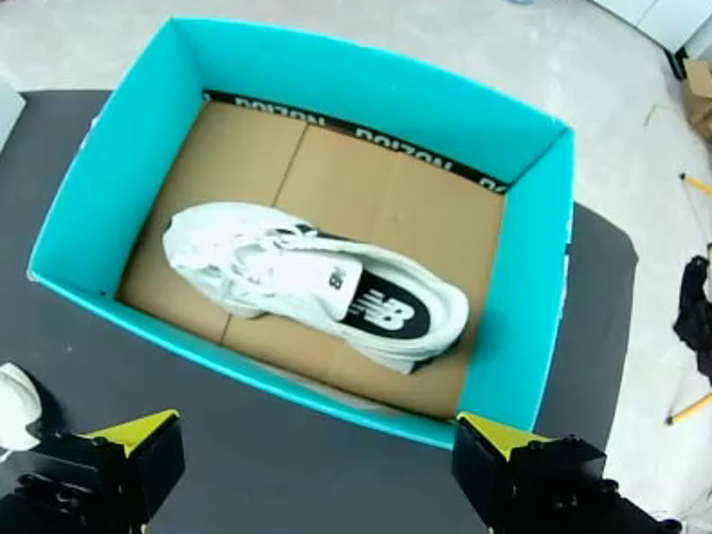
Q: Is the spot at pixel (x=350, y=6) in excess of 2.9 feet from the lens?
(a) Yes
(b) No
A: (a)
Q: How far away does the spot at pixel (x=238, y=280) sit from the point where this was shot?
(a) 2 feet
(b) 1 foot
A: (b)
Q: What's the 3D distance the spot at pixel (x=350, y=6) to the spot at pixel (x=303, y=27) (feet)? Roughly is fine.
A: 1 foot
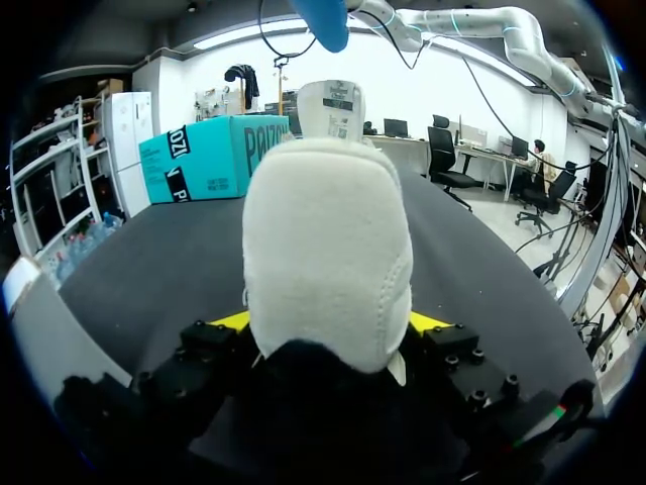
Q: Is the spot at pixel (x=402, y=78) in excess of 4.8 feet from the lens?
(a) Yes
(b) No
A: (a)
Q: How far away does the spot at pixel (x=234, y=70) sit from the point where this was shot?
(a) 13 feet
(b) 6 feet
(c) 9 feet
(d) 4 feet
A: (b)
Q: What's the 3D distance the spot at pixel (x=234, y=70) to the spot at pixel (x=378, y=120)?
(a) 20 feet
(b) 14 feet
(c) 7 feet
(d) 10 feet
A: (c)
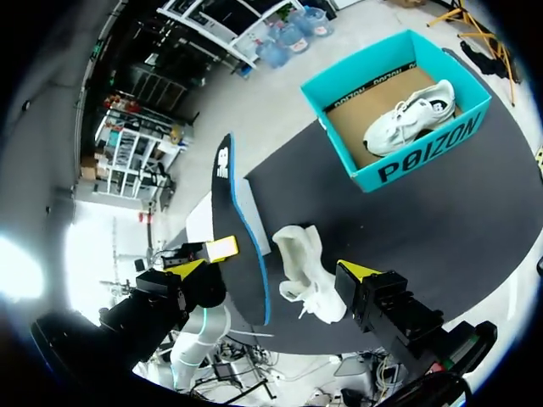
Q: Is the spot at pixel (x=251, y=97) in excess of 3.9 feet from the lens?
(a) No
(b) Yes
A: (b)
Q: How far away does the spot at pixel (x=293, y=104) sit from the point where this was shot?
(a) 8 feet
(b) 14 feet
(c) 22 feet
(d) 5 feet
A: (d)
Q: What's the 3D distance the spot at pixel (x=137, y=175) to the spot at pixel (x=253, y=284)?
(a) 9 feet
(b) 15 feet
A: (b)
